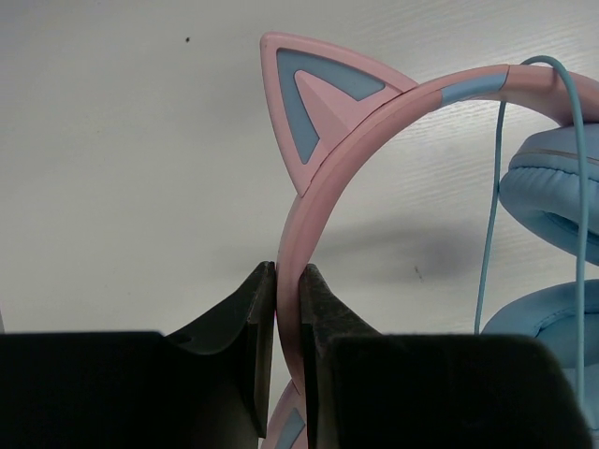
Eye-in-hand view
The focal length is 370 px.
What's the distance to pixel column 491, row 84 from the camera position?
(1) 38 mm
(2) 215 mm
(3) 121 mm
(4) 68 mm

(3) 121 mm

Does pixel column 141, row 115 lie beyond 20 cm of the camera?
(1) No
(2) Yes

(2) Yes

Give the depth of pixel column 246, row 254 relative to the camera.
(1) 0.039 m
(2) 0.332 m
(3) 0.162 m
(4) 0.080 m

(2) 0.332 m

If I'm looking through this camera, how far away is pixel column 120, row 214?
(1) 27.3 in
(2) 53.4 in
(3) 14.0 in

(3) 14.0 in

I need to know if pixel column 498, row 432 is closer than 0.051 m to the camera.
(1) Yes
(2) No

(1) Yes

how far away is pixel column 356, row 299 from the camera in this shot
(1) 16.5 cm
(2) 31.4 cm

(2) 31.4 cm

